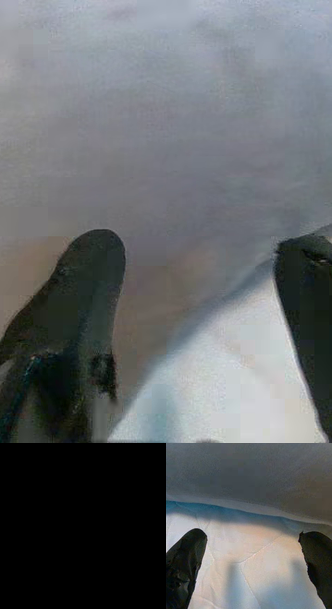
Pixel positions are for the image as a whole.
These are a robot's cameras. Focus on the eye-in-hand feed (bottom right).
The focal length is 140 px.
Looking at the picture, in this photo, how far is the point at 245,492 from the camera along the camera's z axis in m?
0.119

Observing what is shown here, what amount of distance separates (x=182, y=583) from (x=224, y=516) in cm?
14.7

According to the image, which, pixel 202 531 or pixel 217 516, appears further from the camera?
pixel 217 516

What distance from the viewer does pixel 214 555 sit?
0.603 feet

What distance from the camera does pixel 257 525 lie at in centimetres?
19.0

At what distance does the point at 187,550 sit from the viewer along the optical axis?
72mm

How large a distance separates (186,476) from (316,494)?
10.5 cm

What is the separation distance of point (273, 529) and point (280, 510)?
0.061 meters

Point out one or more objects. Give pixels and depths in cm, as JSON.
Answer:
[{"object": "pillow", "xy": [271, 473], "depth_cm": 9.9}]

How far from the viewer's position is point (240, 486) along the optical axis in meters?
0.116

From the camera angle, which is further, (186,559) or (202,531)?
(202,531)

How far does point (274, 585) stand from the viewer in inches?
6.33

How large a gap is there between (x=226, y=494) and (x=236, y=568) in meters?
0.095

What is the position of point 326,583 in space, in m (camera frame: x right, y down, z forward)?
(0.039, 0.029, 0.073)

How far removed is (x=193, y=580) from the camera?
0.237 ft

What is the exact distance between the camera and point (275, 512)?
0.133 metres

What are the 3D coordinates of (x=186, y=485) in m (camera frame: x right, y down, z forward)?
(-0.058, -0.038, 0.130)

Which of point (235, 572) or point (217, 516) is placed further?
point (217, 516)
